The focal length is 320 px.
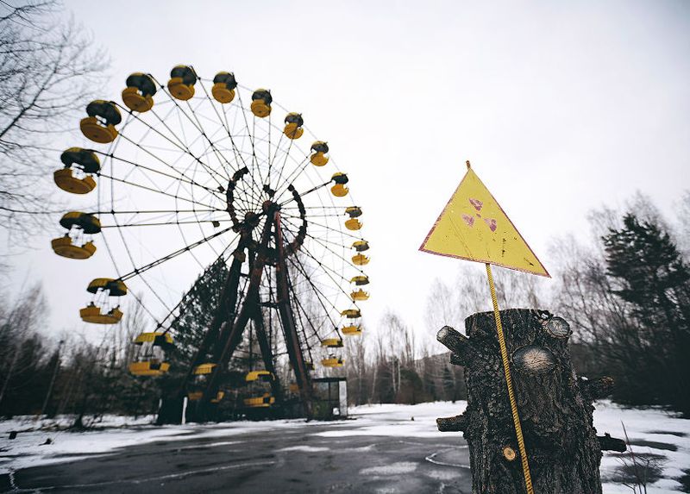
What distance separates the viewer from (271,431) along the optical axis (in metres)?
13.0

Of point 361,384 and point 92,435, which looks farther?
point 361,384

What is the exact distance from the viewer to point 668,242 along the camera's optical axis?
17.2m

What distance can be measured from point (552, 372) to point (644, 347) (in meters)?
15.9

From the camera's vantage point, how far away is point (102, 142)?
29.9 ft

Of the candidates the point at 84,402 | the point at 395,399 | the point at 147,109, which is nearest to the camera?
the point at 147,109

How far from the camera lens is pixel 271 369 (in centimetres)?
1839

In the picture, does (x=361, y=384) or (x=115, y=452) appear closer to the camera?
(x=115, y=452)

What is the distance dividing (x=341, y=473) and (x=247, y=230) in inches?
500

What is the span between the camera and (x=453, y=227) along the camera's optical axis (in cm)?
291

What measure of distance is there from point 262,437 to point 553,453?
426 inches

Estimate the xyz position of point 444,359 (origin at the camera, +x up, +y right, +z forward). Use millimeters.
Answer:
(-12976, 11529, 37594)

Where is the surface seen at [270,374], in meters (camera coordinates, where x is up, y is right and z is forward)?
(-6.15, -3.60, 15.66)

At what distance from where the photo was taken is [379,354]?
39906 mm

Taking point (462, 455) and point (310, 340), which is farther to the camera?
point (310, 340)

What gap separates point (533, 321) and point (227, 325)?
17.4 metres

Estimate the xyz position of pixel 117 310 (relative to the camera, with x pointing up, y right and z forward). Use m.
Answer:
(-2.36, -8.39, 11.99)

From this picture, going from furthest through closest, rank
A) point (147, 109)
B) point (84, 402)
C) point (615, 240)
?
point (615, 240), point (84, 402), point (147, 109)

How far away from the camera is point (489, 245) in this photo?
9.77 feet

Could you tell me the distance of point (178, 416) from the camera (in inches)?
741

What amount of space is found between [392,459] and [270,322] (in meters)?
11.6

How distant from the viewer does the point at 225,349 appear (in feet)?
54.0

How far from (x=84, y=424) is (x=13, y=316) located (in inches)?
520
